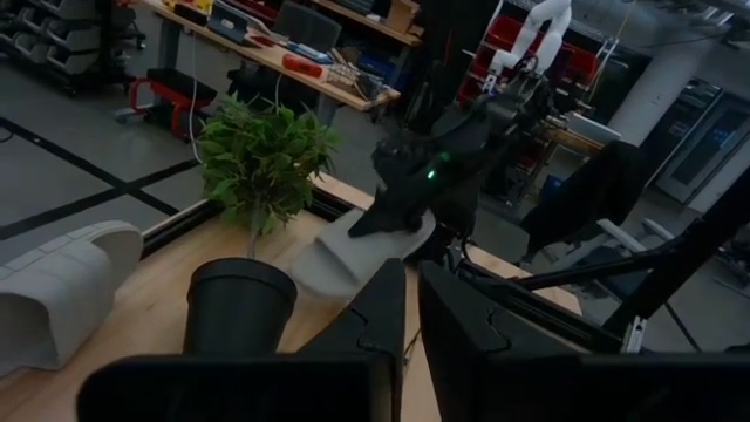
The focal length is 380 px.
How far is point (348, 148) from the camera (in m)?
3.500
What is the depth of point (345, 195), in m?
0.858
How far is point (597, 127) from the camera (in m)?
2.181
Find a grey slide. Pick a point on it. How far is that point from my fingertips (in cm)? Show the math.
Where the fingertips would meet: at (412, 280), depth: about 11.0 cm
Grey slide: at (61, 280), depth: about 32.5 cm
Ahead = object depth - fingertip depth = 32.5 - 11.0 = 21.5 cm
Right of the fingertips: about -28.5 cm
Down from the fingertips: about 3.9 cm
Distance = sqrt(ahead^2 + right^2 + down^2) = sqrt(21.5^2 + (-28.5)^2 + 3.9^2) = 35.9 cm
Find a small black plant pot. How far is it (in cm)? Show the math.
Location: (243, 291)
Edge pixels: (189, 304), (291, 313)
Size in the image = sqrt((291 - 189)^2 + (313 - 304)^2) = 102 px
Physical size: about 10.4 cm
Distance from the camera = focal length * physical size / size in the image = 380 * 10.4 / 102 = 38.7 cm
